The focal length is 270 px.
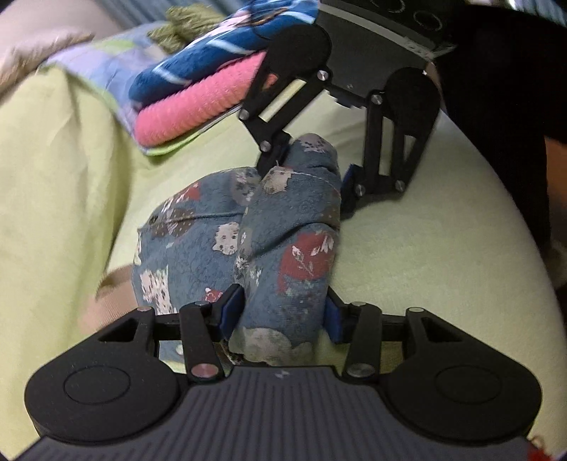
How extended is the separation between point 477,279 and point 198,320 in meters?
0.152

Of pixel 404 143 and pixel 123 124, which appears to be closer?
pixel 404 143

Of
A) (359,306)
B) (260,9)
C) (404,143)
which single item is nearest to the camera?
(359,306)

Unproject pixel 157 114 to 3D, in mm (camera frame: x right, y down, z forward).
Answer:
(-283, -271, 497)

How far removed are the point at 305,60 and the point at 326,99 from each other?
0.237 metres

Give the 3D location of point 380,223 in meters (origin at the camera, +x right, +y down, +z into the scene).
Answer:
(0.068, -0.010, 0.184)

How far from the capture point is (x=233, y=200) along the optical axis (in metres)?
0.179

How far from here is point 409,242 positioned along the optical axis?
0.167 m

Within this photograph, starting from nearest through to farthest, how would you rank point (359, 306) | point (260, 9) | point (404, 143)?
point (359, 306) → point (404, 143) → point (260, 9)

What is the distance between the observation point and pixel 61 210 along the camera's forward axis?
1.115 feet

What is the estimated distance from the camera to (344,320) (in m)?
0.106

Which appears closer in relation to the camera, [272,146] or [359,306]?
[359,306]

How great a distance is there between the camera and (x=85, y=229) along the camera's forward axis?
37.8 cm

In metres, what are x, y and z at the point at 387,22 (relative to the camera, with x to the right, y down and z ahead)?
(0.061, -0.129, 0.114)

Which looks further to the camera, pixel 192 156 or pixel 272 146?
pixel 192 156

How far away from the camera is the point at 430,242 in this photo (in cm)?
15.9

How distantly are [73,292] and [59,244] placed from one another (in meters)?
0.084

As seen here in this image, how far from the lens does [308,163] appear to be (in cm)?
15.1

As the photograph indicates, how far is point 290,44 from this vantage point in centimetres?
13.0

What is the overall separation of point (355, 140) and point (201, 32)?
2.618 ft

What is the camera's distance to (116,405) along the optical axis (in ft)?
0.132

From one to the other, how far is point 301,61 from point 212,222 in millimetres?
118

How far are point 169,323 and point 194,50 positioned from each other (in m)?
0.557
